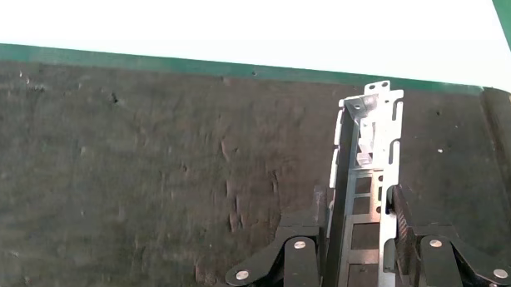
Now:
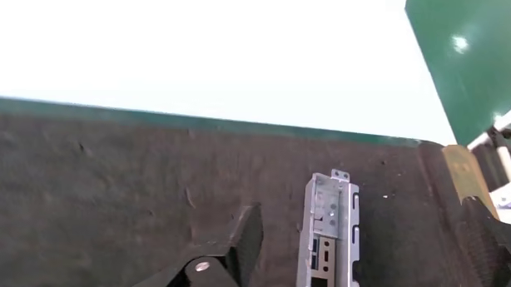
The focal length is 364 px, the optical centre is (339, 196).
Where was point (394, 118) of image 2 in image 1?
[454, 64]
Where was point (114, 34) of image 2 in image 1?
out of view
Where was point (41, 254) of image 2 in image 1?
[78, 207]
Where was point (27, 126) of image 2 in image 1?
[62, 75]
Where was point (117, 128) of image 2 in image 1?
[150, 76]
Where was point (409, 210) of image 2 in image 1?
[467, 167]
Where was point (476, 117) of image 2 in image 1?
out of view
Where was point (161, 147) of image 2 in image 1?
[195, 96]
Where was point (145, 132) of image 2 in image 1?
[178, 80]
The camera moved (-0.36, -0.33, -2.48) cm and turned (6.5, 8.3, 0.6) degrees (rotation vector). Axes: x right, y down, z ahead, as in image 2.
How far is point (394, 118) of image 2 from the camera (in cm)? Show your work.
Same point in image 1: (454, 64)
Lens distortion: small
Corrected for the turn = (454, 64) rotated by (-6.5, -8.3, -0.6) degrees = (394, 112)
Shift in y = 112 − 118 = -6 px, too small to triangulate
Depth ≈ 50.2 cm
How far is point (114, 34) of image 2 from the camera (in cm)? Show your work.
Same point in image 1: out of view, so can't triangulate
Depth ≈ 32.1 cm
